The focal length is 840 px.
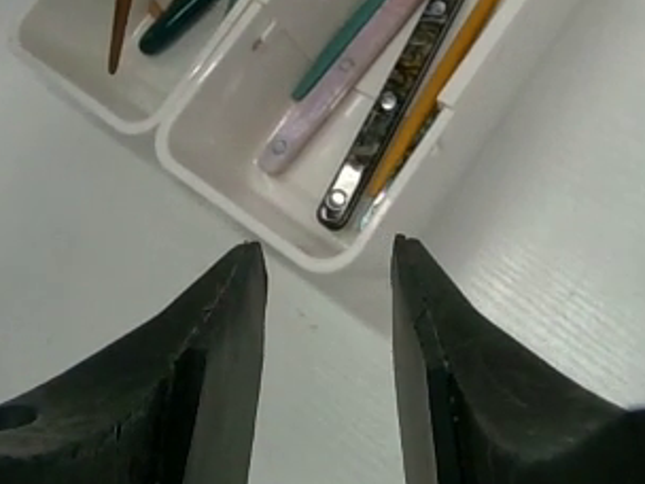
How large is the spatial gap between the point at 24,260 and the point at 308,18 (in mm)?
178

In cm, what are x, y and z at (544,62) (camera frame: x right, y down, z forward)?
(9.1, -7.4, 33.7)

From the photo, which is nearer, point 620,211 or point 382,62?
point 620,211

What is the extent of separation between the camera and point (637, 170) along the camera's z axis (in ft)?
1.03

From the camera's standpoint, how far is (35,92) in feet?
1.41

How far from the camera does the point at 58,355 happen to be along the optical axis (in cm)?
38.2

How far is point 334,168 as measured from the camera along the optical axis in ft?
1.16

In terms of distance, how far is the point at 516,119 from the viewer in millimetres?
335

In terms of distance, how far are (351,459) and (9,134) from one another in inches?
9.46

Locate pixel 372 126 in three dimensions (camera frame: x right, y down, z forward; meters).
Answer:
(0.021, -0.048, 0.342)

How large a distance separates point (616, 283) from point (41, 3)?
0.27 metres

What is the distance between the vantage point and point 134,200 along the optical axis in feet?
1.28

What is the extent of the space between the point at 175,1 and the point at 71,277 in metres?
0.14

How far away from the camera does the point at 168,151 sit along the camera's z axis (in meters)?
0.32

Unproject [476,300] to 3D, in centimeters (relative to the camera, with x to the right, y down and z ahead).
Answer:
(5.9, 2.2, 32.2)

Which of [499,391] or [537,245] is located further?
[537,245]

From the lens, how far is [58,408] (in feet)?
0.26

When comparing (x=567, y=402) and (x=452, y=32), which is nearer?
(x=567, y=402)

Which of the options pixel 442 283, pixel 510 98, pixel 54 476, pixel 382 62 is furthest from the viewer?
pixel 382 62

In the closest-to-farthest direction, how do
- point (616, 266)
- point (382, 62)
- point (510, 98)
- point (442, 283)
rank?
point (442, 283), point (616, 266), point (510, 98), point (382, 62)

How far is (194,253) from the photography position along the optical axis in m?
0.37

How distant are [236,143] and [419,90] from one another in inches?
3.21

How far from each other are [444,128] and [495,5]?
9.2cm
